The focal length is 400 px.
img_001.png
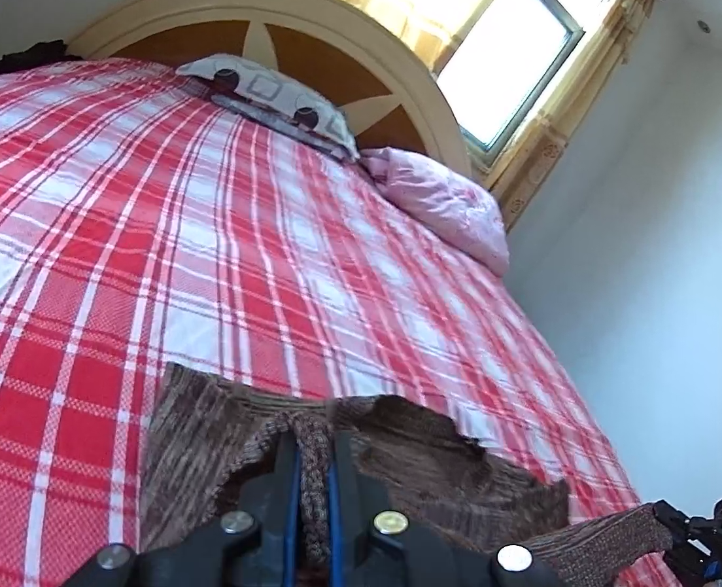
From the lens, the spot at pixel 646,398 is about 136.0 centimeters away.
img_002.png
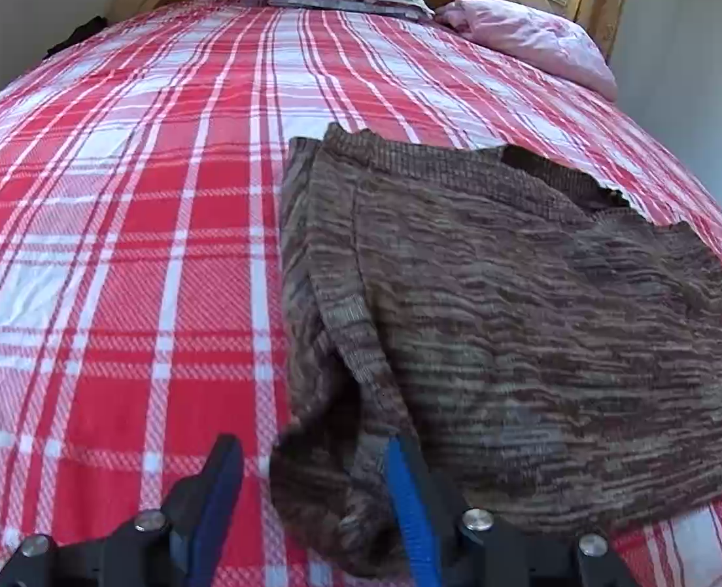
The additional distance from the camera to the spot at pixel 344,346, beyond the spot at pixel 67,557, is 7.8 centimeters.
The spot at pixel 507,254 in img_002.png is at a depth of 20.7 centimeters.
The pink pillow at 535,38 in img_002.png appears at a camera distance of 95.3 centimeters.
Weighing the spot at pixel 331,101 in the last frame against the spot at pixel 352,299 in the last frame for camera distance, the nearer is the spot at pixel 352,299 in the last frame.
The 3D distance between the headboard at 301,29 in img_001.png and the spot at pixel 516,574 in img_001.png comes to 155.7 centimeters.
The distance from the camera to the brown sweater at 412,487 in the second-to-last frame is 27.4 centimeters.
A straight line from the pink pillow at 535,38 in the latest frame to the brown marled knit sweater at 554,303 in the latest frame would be 118.7 centimeters long.
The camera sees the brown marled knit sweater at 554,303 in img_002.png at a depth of 19.0 centimeters.
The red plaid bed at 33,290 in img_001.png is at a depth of 20.5 centimeters.
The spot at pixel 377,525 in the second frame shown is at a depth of 10.5 centimeters.
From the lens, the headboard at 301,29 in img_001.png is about 121.3 centimeters away.
